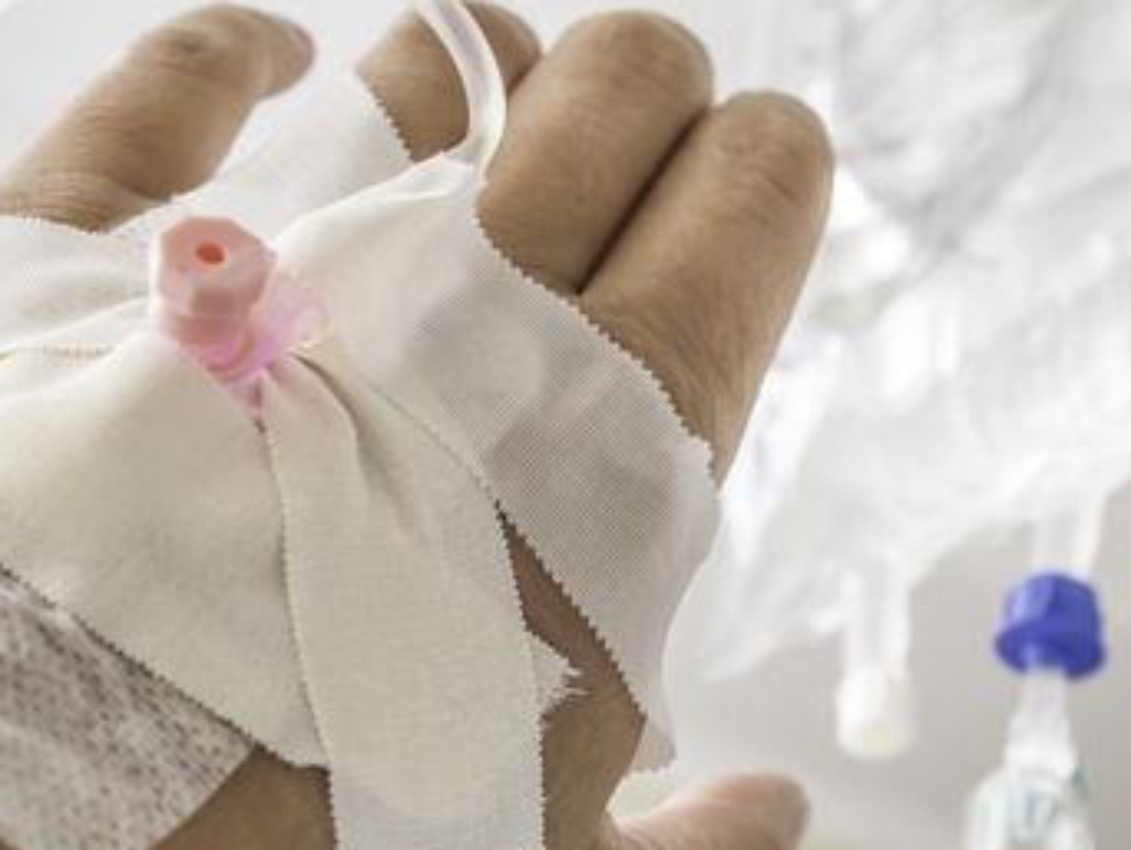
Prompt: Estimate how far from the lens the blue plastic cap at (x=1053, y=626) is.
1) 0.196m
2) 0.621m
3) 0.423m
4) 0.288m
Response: 3

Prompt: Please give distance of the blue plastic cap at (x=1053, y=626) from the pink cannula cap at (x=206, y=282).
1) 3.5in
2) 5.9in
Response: 2

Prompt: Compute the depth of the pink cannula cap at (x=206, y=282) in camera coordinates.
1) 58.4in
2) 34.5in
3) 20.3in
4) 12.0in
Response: 4

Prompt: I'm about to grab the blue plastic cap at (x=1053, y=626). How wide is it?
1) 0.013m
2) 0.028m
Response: 1

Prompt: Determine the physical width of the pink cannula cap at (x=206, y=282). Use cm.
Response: 0.9cm

